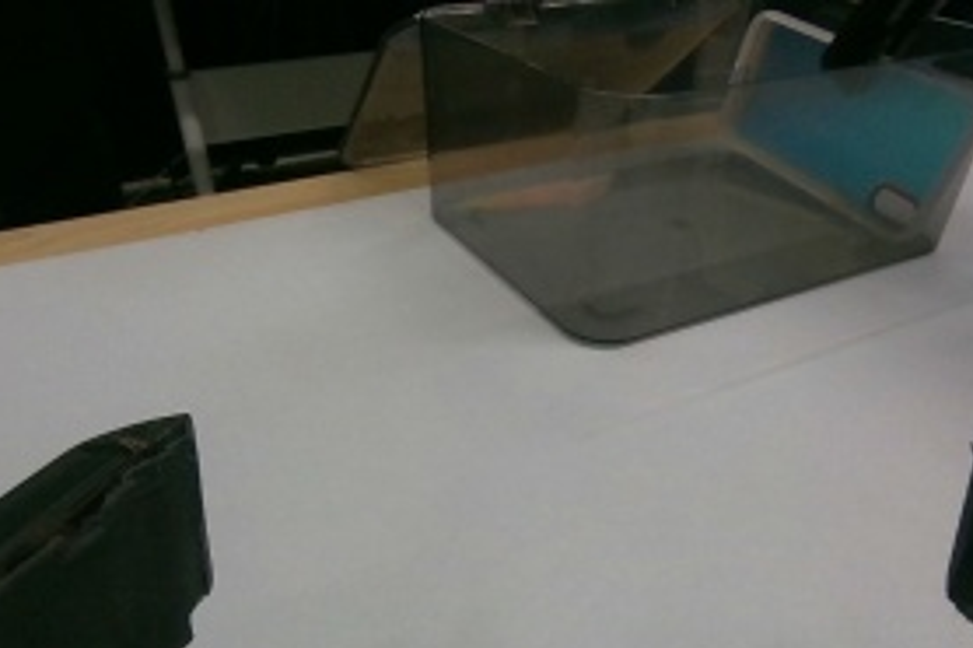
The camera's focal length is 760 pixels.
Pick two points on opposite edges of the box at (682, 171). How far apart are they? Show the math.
True size ≈ 25.2 cm
Edges: (432, 171), (964, 171)
Size in the image = 964 - 432 = 532 px
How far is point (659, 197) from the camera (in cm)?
27.3
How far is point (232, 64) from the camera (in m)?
1.535
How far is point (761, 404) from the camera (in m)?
0.280
